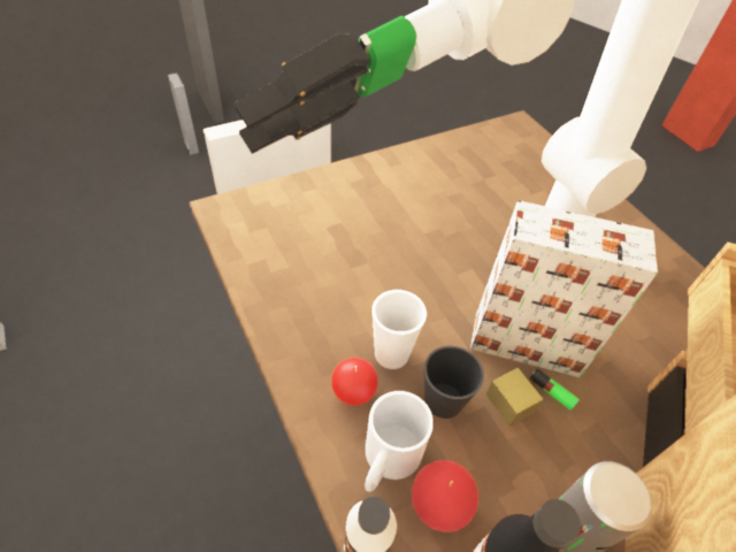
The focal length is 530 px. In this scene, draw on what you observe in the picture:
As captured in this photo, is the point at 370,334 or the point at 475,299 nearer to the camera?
the point at 370,334

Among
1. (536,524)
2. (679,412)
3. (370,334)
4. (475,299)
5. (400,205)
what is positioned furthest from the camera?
(400,205)

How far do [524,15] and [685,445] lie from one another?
46.0 cm

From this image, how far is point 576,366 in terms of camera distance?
72.1cm

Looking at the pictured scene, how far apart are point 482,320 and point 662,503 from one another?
0.279 meters

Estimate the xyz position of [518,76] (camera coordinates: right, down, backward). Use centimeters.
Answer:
(74.3, -98.8, -264.2)

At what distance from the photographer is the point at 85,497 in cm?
128.2

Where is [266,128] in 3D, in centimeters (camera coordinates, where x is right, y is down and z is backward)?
(-9.8, -14.3, -51.5)

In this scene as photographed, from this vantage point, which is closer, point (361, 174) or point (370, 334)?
point (370, 334)

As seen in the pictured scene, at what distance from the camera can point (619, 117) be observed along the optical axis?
2.170 ft

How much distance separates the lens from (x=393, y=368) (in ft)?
2.393

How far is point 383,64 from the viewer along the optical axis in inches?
19.44

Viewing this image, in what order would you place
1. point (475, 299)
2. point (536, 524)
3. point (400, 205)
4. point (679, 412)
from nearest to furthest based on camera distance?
1. point (536, 524)
2. point (679, 412)
3. point (475, 299)
4. point (400, 205)

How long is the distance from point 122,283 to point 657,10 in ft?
5.242

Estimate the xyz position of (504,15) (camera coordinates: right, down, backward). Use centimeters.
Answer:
(12.9, -24.6, -50.5)

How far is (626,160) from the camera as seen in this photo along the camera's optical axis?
70.1 cm

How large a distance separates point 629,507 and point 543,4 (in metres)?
0.490

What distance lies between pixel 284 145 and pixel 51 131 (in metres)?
1.029

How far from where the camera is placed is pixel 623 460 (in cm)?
66.7

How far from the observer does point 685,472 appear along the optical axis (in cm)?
52.6

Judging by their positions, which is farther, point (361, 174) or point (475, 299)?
point (361, 174)

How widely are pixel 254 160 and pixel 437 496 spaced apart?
153.9 centimetres

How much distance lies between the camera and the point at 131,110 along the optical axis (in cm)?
228.1
